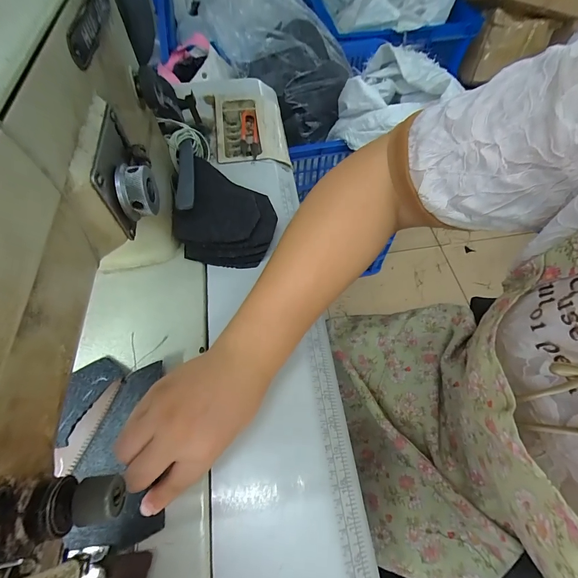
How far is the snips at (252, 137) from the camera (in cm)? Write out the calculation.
Endpoints: (246, 109), (254, 159)
True size ≈ 7.6 cm
Size in pixels = sqrt((254 - 246)^2 + (159 - 109)^2) = 51 px
Focal length ≈ 330 px
Depth = focal length * true size / size in pixels = 330 * 7.6 / 51 = 49.2 cm
